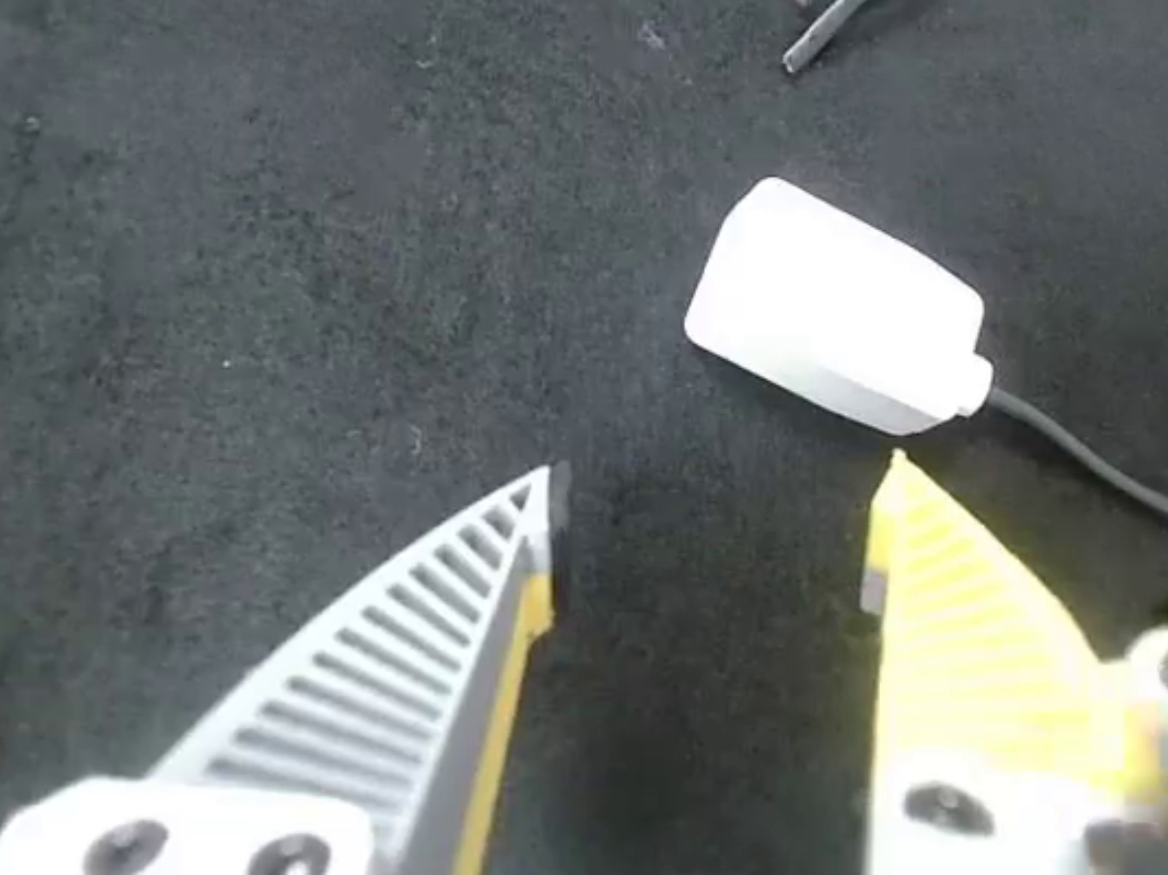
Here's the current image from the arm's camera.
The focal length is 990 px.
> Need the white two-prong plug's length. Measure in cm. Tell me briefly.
Based on the photo, the length of the white two-prong plug is estimated at 5.6cm.
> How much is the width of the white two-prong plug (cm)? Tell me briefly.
Measured across, the white two-prong plug comes to 3.3cm.
